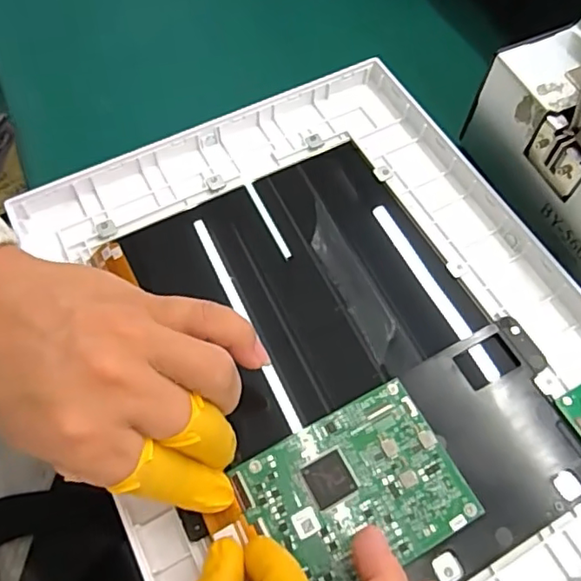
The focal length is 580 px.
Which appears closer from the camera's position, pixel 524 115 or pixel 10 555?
pixel 524 115

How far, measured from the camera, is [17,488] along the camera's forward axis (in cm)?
43.9

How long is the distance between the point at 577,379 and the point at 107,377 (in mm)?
232

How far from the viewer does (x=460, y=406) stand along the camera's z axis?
0.286 m

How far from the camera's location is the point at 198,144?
359 mm

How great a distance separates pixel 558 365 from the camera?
1.004 feet

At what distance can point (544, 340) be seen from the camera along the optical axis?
311 mm

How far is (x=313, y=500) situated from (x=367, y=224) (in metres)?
0.903

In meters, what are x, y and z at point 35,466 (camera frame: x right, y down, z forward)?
(-0.196, 0.134, 0.451)

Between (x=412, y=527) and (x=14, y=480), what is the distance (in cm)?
31.7

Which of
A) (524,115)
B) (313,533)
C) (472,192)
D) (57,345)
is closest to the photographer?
(57,345)

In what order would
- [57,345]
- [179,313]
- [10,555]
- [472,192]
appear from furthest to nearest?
[10,555], [472,192], [179,313], [57,345]

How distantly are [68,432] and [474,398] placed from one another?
18.7 cm

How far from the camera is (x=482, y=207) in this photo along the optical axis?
0.346 metres

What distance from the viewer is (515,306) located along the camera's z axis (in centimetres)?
32.0

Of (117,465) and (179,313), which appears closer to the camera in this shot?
(117,465)

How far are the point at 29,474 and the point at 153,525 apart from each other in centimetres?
22.9

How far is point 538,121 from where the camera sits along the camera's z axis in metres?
0.306

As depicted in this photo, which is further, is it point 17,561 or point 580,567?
point 17,561

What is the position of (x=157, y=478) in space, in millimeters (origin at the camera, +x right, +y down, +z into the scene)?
(-50, 71, 224)

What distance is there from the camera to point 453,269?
0.327m

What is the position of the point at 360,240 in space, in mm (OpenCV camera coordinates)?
(139, -101, 1153)

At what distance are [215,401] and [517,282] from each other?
0.189 m
